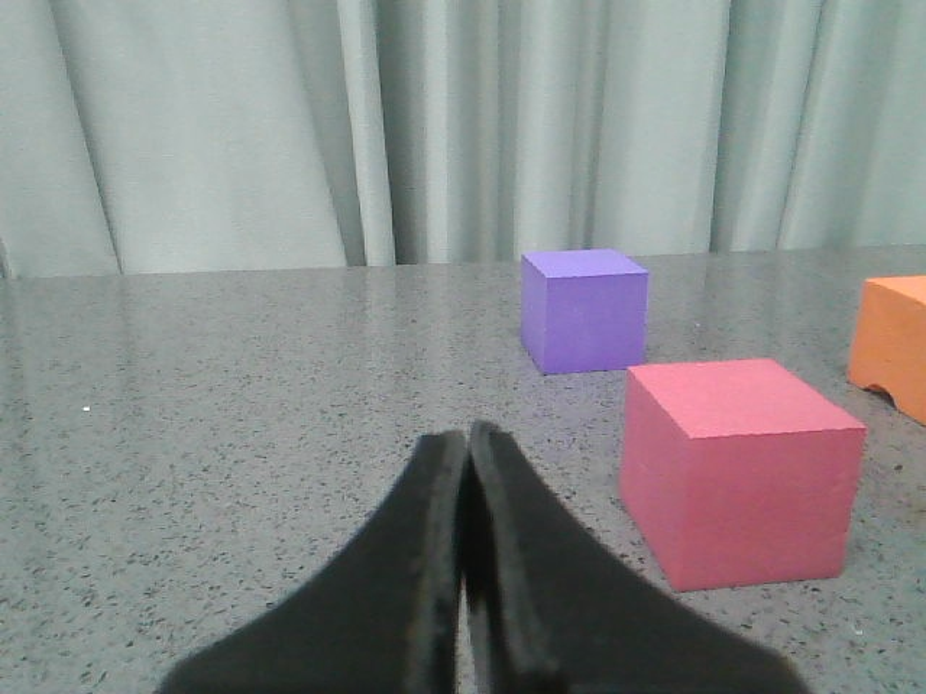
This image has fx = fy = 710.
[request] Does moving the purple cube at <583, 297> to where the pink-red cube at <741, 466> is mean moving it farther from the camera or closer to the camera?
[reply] closer
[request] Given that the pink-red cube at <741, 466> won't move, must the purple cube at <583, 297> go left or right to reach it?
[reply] right
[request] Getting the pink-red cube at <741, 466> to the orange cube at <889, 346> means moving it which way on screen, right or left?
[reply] right
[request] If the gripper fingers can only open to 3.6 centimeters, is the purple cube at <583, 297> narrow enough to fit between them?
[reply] nope
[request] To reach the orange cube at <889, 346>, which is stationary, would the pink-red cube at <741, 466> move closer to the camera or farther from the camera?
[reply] farther
